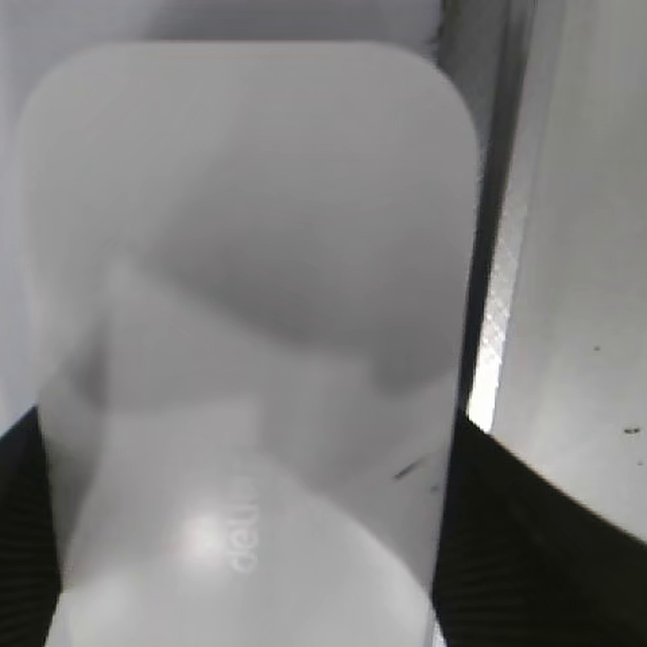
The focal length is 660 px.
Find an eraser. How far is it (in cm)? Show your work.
Position in the image: (247, 270)
Opposite edges: (42, 344), (461, 344)
Apparent size = 461 - 42 = 419 px
Real size ≈ 6.0 cm
Depth = focal length · real size / apparent size = 660 · 6.0 / 419 = 9.5 cm
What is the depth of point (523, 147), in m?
0.12
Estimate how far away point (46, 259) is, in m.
0.09
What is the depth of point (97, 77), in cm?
8.5
